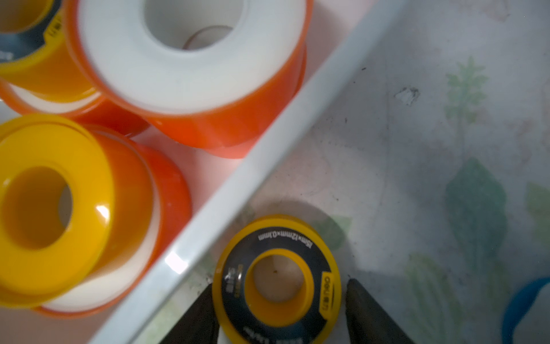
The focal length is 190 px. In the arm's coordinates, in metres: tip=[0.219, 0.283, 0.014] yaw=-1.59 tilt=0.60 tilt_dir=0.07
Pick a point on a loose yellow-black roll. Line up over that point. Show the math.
Loose yellow-black roll: at (285, 238)
Going straight down, the gripper lands at: (278, 287)
Offset right in the image ≈ 0.004 m
Offset up in the image ≈ 0.024 m
Image right, in the arm's axes = (cos(yaw), sin(yaw)) = (cos(-1.59), sin(-1.59)) = (-0.019, -1.000)
Image up, in the arm's axes = (-sin(yaw), cos(yaw)) = (1.000, -0.019)
Move = offset right * image right + offset up * image up = 0.004 * (-0.019, -1.000) + 0.024 * (1.000, -0.019) = (0.024, -0.004) m
Target = tip + move = (0.219, 0.283) + (0.024, -0.004) = (0.243, 0.279) m
Distance to move = sqrt(0.024^2 + (-0.004)^2) = 0.024 m
Lined up before the move (within 0.02 m)? 0.024 >= 0.02, so no
